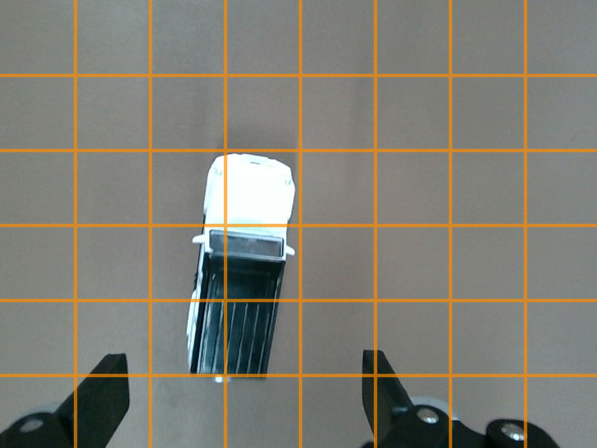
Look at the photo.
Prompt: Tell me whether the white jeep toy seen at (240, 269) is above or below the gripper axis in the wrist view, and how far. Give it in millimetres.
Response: up 27 millimetres

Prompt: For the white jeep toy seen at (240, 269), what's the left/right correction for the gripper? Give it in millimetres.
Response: left 6 millimetres

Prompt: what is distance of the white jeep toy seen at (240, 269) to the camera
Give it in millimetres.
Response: 211 millimetres

